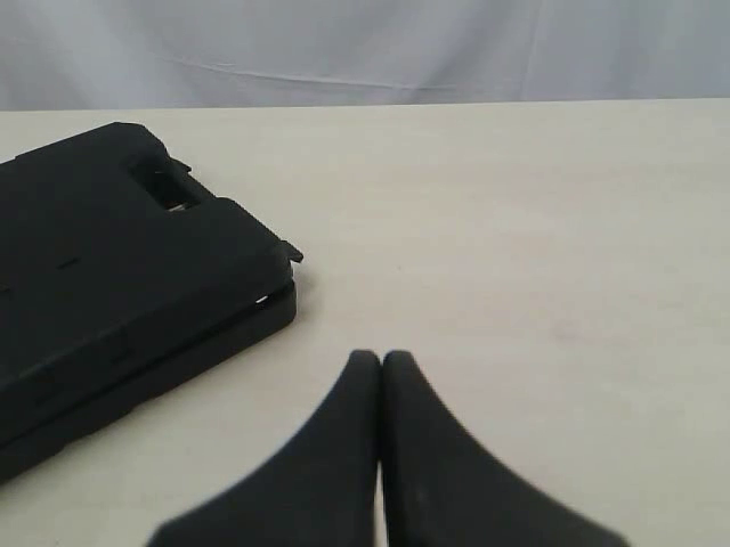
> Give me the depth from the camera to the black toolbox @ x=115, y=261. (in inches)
~13.4in
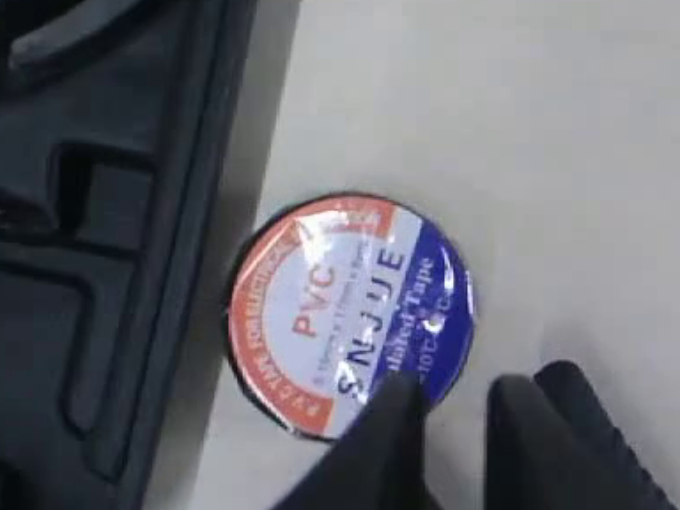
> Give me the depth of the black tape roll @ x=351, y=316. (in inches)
~7.2in
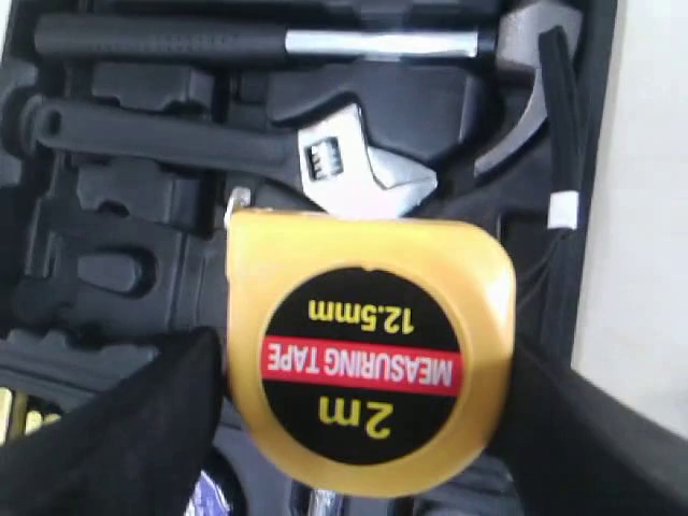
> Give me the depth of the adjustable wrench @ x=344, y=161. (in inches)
~8.7in
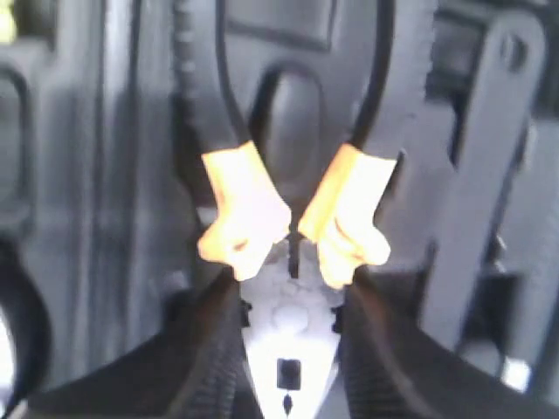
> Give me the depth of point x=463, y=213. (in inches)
~5.5in
